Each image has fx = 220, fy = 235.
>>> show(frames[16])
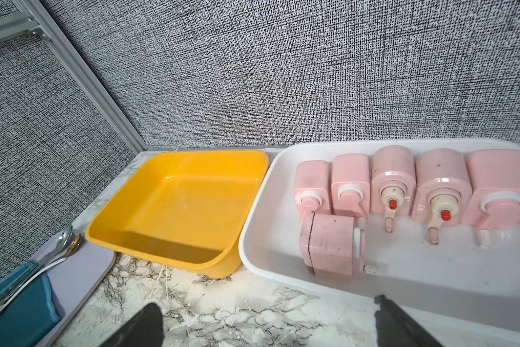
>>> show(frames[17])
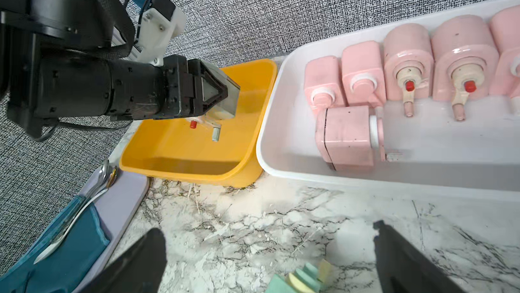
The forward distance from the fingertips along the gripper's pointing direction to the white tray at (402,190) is 97 mm.
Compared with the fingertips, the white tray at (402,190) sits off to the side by 128 mm to the right.
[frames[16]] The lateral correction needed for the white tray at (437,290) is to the right.
